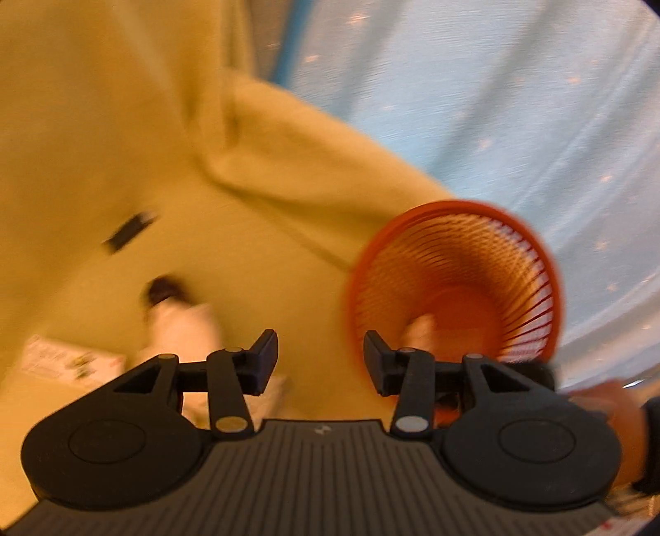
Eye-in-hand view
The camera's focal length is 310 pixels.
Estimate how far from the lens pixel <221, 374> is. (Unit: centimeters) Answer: around 8.3 centimeters
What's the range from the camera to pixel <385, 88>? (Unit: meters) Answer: around 0.353 meters
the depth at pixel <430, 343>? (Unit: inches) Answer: around 14.6 inches
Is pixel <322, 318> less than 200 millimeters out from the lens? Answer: no
